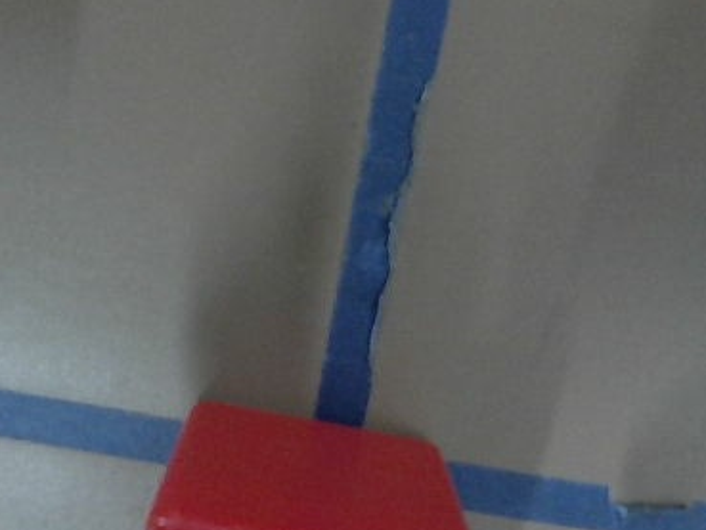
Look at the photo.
the point at (639, 370) observed depth - 17.1 cm
the point at (372, 286) camera range - 16.6 cm
the point at (310, 6) distance from the point at (404, 222) - 4.1 cm
direct distance the point at (639, 370)–the point at (372, 286) - 5.2 cm
